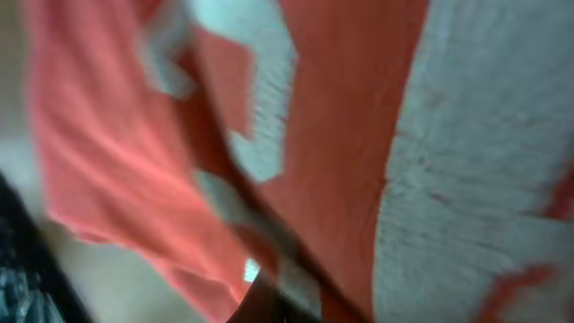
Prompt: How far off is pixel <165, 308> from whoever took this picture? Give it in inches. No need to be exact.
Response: 7 inches

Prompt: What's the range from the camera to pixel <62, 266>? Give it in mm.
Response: 333 millimeters

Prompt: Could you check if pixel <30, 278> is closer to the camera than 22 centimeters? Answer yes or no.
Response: no

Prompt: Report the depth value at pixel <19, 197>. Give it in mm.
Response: 415 millimeters

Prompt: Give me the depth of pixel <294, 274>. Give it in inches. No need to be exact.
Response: 3 inches

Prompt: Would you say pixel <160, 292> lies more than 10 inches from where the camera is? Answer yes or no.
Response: no

